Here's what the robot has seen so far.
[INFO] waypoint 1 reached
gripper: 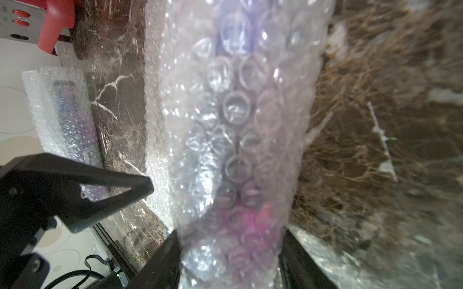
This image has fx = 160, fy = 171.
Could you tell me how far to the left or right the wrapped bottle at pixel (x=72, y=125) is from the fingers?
left by 10.4 inches
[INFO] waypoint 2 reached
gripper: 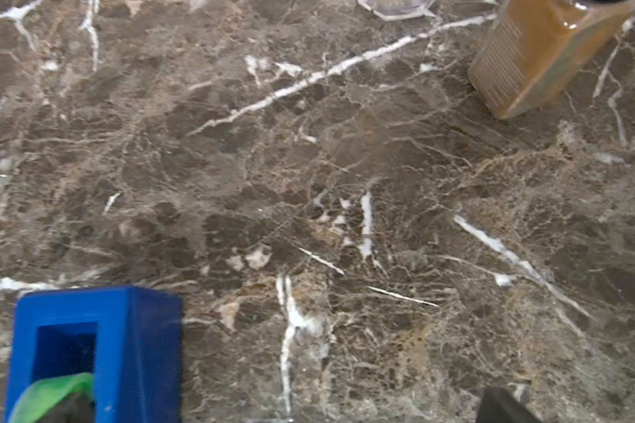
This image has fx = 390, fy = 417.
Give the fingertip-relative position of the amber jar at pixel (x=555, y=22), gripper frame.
right by 5.0 inches, up by 2.8 inches and forward by 5.4 inches
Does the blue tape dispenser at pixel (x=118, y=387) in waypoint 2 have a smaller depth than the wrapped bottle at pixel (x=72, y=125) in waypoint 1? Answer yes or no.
yes
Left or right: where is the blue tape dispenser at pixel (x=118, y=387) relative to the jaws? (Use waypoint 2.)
left
